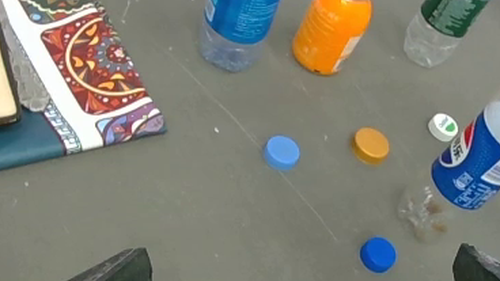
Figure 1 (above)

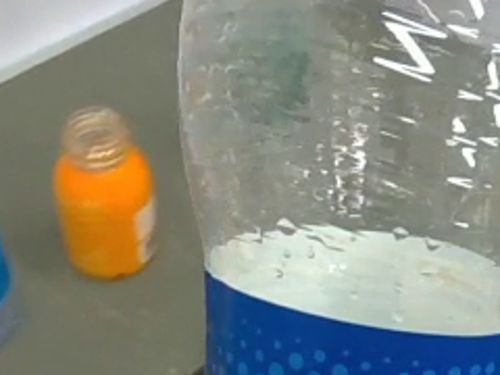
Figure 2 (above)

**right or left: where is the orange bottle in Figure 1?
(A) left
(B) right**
B

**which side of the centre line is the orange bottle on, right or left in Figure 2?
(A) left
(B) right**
A

